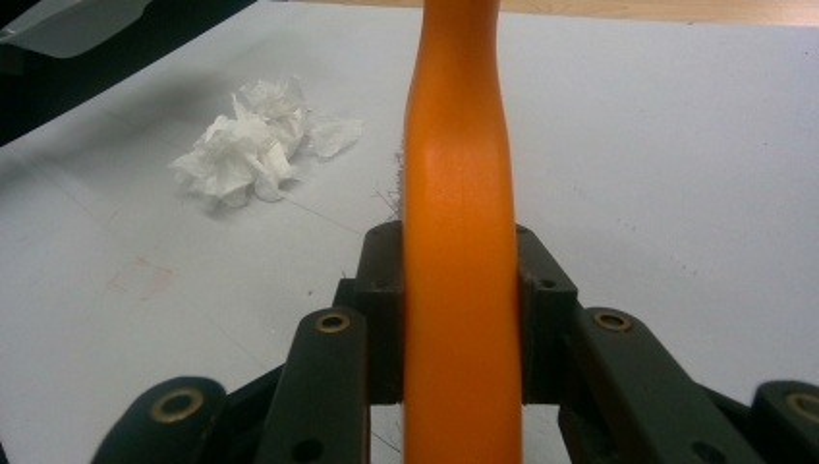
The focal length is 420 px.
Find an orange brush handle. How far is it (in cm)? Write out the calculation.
Position in the image: (462, 335)
Endpoints: (406, 232), (514, 232)
Size in the image = 514 - 406 = 108 px
True size ~ 2.2 cm
Distance from the camera = focal length * true size / size in the image = 420 * 2.2 / 108 = 8.6 cm
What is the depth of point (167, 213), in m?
0.322
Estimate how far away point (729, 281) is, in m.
0.186
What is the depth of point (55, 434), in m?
0.211
